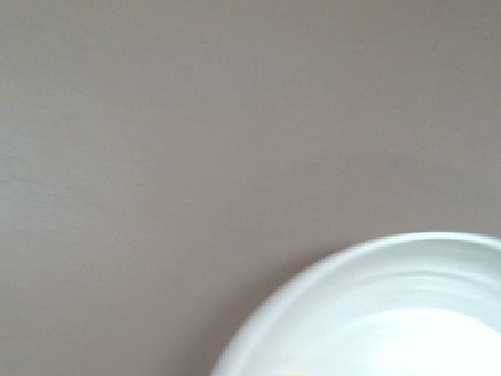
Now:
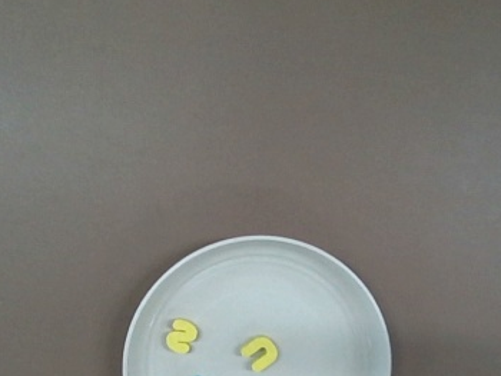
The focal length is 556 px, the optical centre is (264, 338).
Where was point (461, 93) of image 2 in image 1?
out of view
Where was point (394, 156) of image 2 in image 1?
out of view
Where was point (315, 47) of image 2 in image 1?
out of view
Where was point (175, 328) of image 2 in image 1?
out of view
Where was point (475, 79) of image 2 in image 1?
out of view
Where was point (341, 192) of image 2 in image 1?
out of view
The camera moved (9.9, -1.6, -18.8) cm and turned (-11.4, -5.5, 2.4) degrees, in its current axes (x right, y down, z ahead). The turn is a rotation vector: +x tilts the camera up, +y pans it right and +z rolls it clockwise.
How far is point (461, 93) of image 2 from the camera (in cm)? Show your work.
Same point in image 1: out of view, so can't triangulate
Estimated depth ~ 40.3 cm
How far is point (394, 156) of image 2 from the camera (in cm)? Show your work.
Same point in image 1: out of view, so can't triangulate
Estimated depth ~ 40.8 cm
